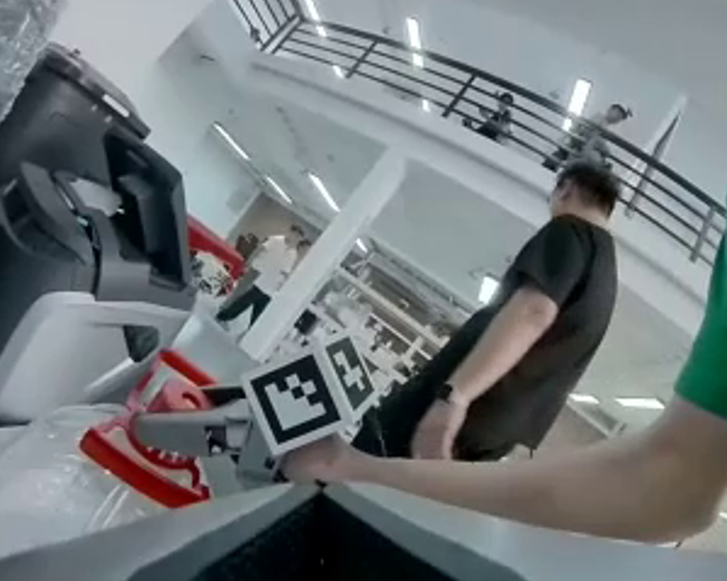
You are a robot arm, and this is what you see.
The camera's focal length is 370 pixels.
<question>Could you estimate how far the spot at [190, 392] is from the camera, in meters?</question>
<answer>0.325</answer>
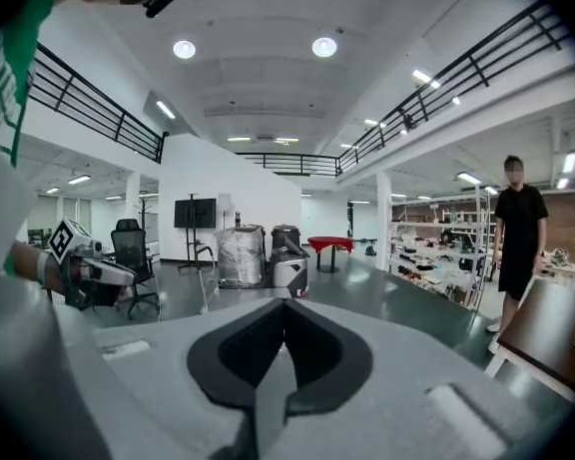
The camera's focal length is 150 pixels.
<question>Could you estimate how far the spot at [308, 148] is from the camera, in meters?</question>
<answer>8.135</answer>
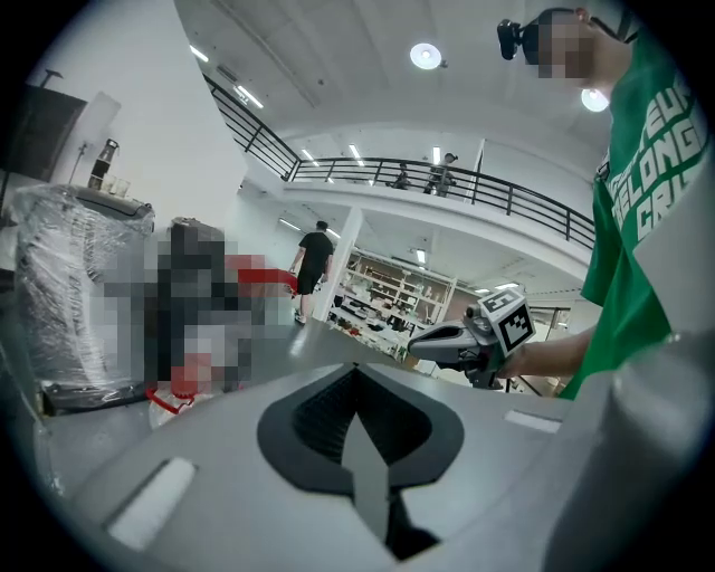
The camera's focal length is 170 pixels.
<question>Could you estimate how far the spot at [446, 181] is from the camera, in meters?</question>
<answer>2.832</answer>
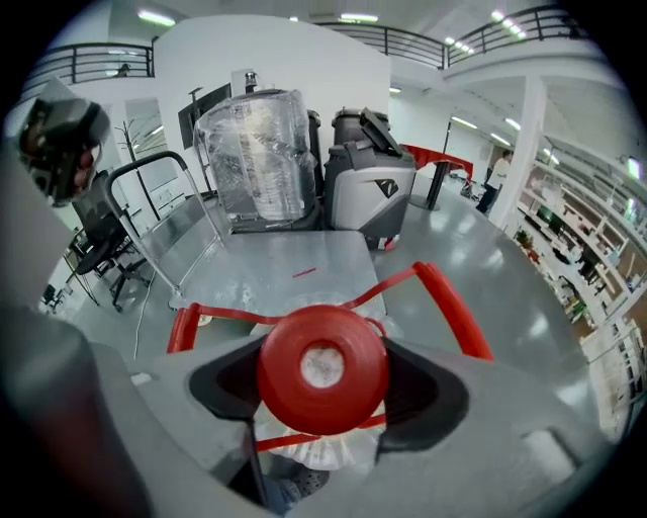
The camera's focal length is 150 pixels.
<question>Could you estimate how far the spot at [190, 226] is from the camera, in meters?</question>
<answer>0.725</answer>
